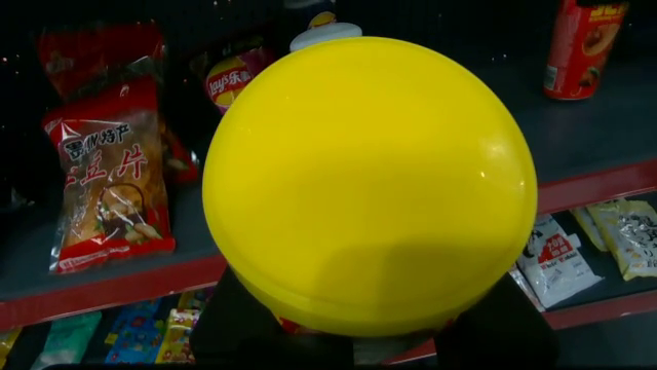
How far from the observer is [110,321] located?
0.900m

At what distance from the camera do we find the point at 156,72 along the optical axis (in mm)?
532

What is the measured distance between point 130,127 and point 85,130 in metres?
0.075

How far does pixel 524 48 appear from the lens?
1.958 feet

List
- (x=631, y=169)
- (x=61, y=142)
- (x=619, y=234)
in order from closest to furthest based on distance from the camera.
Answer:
(x=631, y=169) < (x=61, y=142) < (x=619, y=234)

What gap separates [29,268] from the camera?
49.1 centimetres

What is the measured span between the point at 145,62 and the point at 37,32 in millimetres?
166

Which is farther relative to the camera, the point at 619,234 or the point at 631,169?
the point at 619,234

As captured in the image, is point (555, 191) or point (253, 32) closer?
point (555, 191)

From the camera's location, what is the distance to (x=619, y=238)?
2.421 ft

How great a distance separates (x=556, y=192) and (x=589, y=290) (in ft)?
1.497

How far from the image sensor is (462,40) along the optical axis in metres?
0.581

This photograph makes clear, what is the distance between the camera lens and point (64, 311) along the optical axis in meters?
0.450

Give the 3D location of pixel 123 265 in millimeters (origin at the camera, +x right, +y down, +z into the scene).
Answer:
(-275, 98, 446)

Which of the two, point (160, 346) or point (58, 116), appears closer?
point (58, 116)

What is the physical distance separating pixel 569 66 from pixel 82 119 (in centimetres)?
71.3

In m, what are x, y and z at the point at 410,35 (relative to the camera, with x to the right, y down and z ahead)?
(0.139, -0.268, 0.570)

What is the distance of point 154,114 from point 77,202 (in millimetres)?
165

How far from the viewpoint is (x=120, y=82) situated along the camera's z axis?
523 millimetres

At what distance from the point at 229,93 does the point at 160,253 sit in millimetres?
248

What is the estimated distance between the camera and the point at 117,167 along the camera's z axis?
463 mm

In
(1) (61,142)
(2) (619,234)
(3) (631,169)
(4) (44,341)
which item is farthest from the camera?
(4) (44,341)

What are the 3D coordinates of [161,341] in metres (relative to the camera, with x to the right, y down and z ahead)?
(-0.408, 0.364, 0.811)
